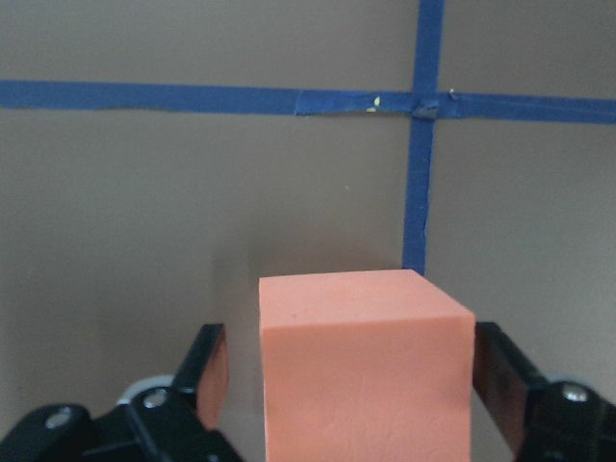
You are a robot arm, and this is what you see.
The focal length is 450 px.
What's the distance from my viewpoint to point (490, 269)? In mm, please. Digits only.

190

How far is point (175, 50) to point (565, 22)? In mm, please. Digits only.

152

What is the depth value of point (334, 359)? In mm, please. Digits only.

124

